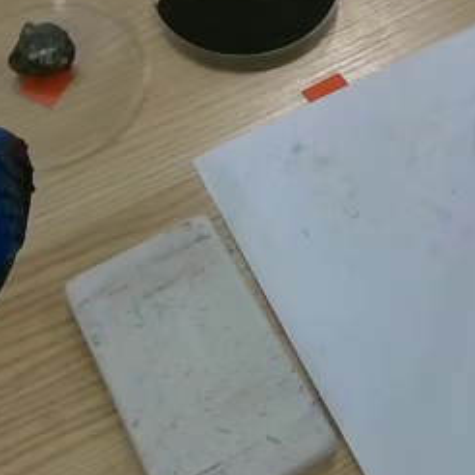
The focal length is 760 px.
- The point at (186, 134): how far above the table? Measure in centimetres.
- About 0.0 centimetres
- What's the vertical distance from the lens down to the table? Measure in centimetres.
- About 28.3 centimetres
